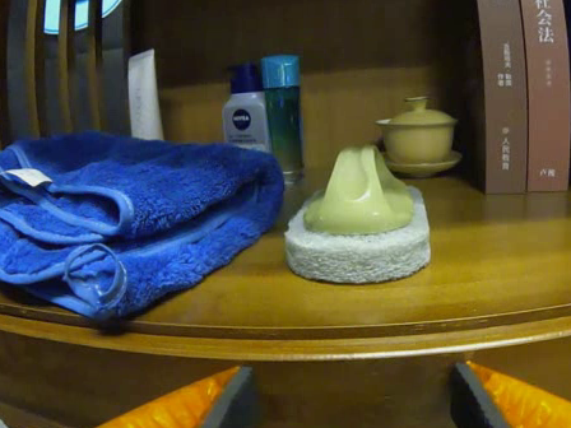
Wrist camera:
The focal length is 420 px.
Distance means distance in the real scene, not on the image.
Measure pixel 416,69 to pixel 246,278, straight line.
36cm.
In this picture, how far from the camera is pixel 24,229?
19cm.
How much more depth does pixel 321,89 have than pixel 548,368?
34cm.
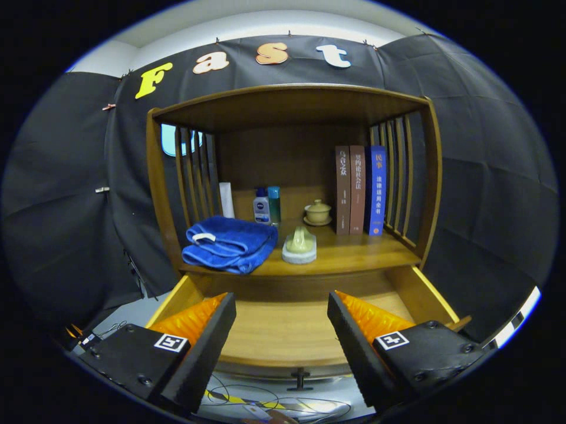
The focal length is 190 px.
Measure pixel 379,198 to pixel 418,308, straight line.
32cm.
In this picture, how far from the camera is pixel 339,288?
43cm.
